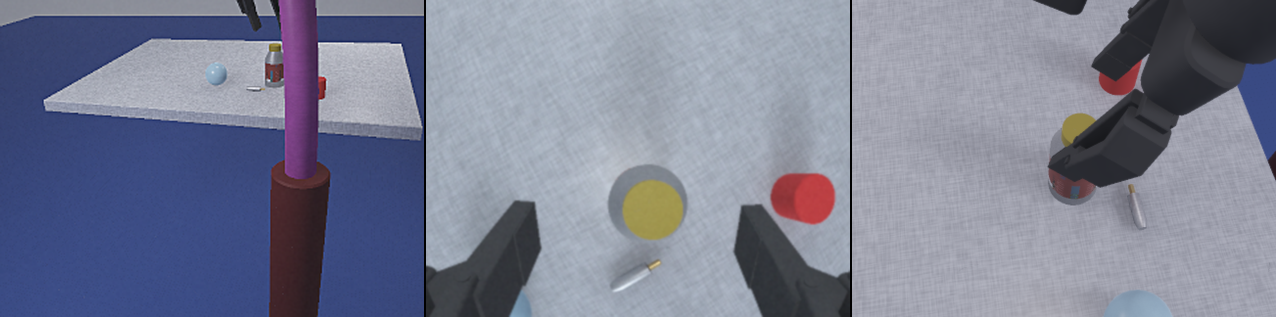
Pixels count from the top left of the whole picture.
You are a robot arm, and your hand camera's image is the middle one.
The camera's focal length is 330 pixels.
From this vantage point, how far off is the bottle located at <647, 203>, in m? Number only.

0.164

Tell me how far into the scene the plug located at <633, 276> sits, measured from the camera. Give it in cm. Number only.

24.9

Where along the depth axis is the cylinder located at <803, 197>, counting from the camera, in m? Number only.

0.226

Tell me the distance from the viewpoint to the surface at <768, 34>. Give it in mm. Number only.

274

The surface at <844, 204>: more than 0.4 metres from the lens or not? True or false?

False

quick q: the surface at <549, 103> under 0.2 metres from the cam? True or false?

False

